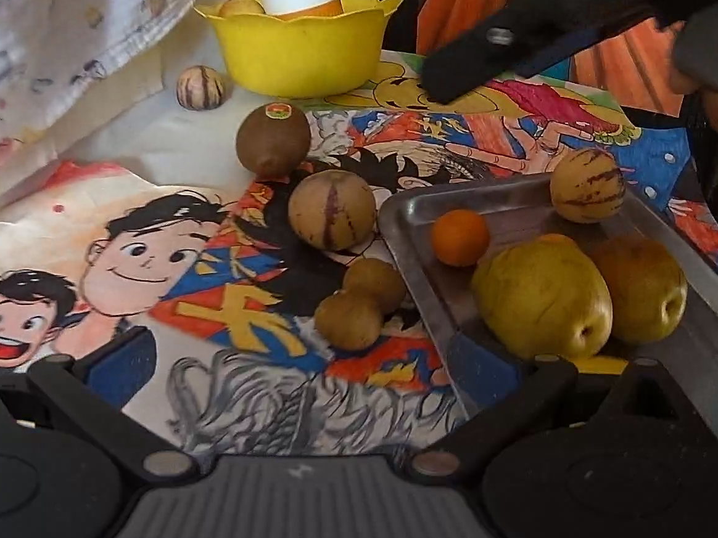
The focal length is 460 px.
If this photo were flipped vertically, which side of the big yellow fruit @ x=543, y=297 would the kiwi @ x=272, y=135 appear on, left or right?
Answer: left
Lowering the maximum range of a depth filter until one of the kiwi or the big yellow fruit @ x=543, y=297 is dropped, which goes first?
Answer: the kiwi
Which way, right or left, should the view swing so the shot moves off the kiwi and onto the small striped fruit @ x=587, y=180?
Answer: right
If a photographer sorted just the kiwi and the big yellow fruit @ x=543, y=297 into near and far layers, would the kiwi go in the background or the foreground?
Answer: the background
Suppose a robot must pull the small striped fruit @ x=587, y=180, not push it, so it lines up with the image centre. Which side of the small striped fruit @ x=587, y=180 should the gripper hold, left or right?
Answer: left
